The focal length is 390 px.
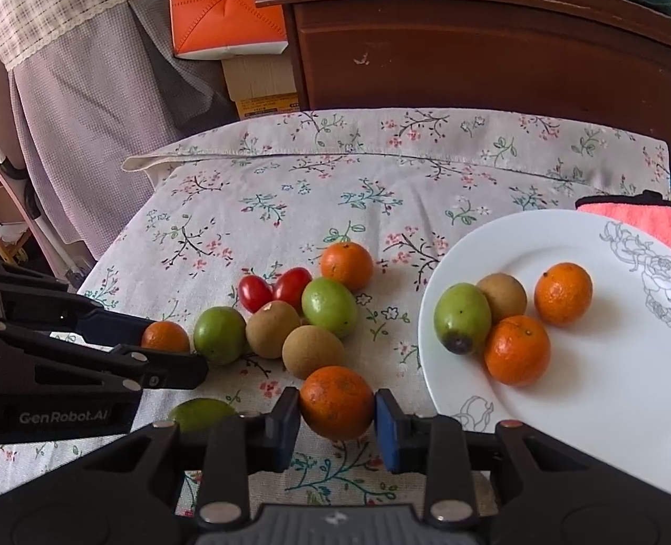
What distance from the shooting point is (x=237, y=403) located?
187 millimetres

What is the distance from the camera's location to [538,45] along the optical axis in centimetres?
28.5

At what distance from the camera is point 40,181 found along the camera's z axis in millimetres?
527

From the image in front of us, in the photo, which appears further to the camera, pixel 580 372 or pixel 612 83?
pixel 612 83

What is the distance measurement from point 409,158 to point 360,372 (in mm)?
225

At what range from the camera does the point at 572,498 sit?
0.166 ft

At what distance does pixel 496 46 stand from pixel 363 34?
125 mm

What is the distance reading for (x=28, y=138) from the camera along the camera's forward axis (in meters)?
0.47

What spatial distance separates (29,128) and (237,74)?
0.36 meters

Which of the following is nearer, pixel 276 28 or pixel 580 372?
pixel 580 372

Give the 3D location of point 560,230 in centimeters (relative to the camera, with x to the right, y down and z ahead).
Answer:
(15.0, -3.1, 23.1)

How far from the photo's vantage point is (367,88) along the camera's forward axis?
367mm

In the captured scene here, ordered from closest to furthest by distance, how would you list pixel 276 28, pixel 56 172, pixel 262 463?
pixel 262 463 → pixel 276 28 → pixel 56 172

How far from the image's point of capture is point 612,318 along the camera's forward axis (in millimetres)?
184

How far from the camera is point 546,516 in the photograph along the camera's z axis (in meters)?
0.05

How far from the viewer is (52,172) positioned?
19.16 inches

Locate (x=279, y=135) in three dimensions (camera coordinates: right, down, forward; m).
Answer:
(-0.056, -0.137, 0.372)

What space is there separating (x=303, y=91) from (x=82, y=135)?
0.35m

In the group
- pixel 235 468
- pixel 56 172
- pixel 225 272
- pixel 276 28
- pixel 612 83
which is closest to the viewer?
pixel 235 468

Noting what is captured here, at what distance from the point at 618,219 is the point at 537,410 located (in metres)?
0.17

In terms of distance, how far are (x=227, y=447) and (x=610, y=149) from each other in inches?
15.98

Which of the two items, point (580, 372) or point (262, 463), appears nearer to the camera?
point (262, 463)

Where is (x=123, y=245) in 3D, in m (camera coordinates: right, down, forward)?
(-0.181, -0.026, 0.302)
